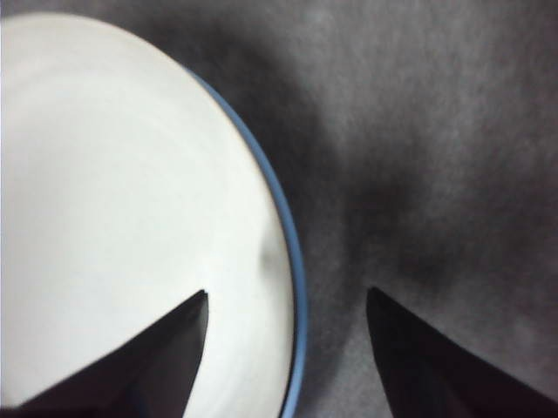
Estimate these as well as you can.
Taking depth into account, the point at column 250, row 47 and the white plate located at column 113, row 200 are 8.5 cm apart.
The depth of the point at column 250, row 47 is 15.5 cm.
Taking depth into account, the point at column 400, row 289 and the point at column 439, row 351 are 5.0 cm apart.
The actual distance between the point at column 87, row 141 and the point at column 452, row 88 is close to 14.6 cm.
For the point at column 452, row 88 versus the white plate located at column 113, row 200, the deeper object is the white plate located at column 113, row 200.
